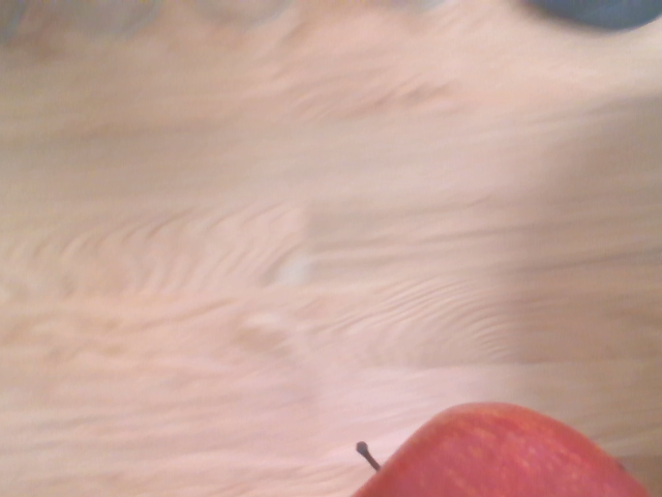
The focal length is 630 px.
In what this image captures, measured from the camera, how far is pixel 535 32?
349 mm

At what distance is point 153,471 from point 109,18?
25.5cm

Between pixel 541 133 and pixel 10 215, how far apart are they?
0.298 m

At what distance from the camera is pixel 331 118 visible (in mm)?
351

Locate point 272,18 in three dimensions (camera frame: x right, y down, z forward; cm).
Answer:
(-3.4, -12.7, 35.7)

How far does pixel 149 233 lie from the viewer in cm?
35.1

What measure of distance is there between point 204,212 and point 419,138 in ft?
0.415

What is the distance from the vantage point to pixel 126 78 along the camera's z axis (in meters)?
0.360

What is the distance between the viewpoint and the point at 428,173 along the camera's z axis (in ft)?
1.131

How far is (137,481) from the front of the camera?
0.341m

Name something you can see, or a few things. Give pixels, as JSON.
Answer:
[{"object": "red apple", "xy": [507, 457]}]

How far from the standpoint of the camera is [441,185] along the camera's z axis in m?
0.344

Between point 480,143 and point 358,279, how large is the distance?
100 millimetres

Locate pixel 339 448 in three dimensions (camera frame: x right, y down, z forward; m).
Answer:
(0.004, 0.111, 0.338)

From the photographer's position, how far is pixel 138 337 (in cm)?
34.6
